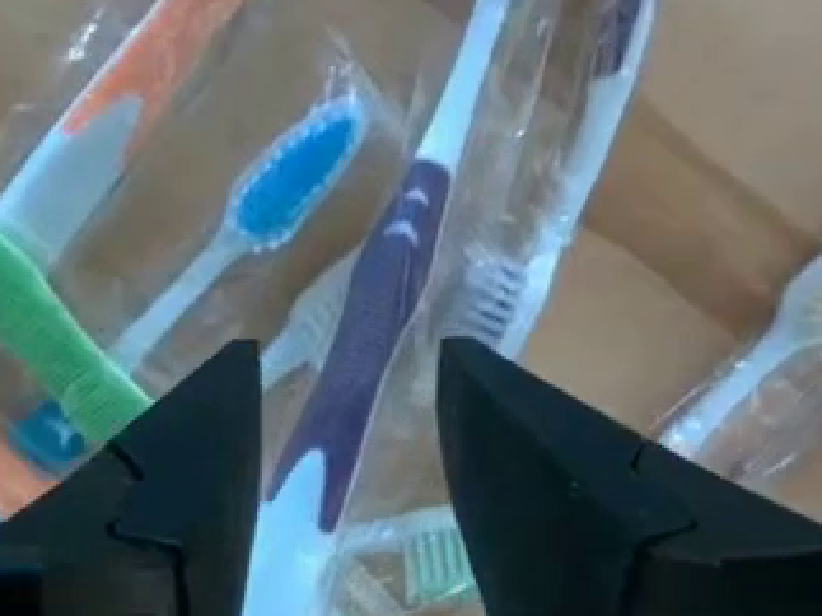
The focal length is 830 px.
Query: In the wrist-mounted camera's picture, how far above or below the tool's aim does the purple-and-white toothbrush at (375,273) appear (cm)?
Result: 0.3 up
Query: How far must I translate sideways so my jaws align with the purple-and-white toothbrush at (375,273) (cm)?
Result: 0.3 to the right
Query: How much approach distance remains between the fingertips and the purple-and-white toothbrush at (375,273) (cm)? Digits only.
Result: 3.0
